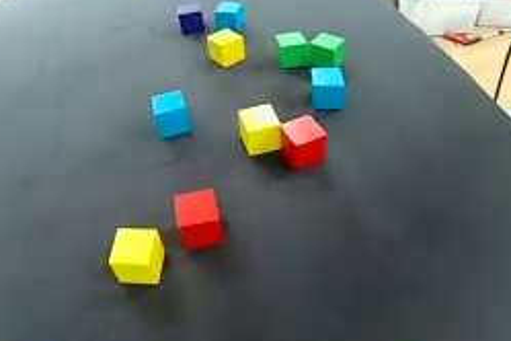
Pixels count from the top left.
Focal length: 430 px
1. How far are the red cube located at (200, 218) and the yellow cube located at (140, 249) from each other? No need to be exact. Say it as you would aloud.
Five centimetres
2. Out of the red cube located at (200, 218) and the blue cube located at (171, 114), which one is the farther away?
The blue cube
3. What's the distance to the yellow cube located at (140, 249) from the camera position? No need to be exact. Say it as you would aloud.
Thirty centimetres
4. width check, the yellow cube located at (140, 249) vs 6 centimetres: is it wider
No
